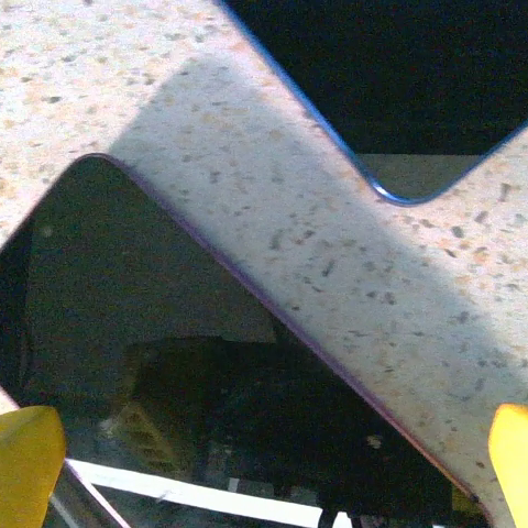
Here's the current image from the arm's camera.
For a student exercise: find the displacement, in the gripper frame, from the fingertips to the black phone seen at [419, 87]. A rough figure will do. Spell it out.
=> Right by four centimetres, then up by seven centimetres, then forward by five centimetres.
